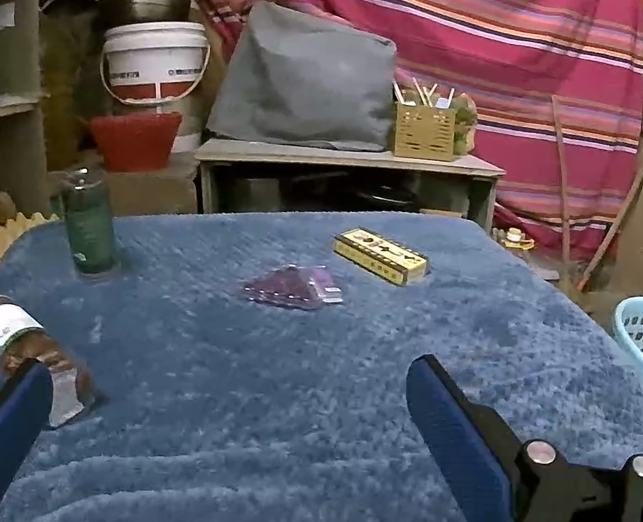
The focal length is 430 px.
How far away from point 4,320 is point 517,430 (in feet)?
1.330

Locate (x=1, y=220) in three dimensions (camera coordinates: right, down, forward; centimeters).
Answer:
(-68.3, -8.3, 74.6)

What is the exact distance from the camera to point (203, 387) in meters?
0.314

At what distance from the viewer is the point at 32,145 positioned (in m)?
0.748

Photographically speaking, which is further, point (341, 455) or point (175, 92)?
point (175, 92)

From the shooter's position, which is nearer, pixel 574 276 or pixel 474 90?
pixel 474 90

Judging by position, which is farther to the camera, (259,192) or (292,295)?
(259,192)

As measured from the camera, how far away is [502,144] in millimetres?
1420

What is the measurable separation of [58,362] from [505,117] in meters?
1.526

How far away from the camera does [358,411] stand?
0.305 meters

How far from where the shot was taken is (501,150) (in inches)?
56.19

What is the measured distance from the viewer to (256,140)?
111.3 centimetres

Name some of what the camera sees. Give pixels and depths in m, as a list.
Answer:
- green bottle (88, 230): 0.413 m
- brown jar (27, 346): 0.257 m
- purple wrapper (292, 287): 0.467 m
- yellow carton (380, 255): 0.528 m
- blue-blanketed table (227, 425): 0.281 m

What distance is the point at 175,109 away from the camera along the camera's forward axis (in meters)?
1.053

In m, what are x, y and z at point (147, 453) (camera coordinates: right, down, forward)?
(-0.106, 0.127, 0.244)

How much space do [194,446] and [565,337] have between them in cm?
37.4

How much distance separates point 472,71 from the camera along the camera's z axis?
4.239ft

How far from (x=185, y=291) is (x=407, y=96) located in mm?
827
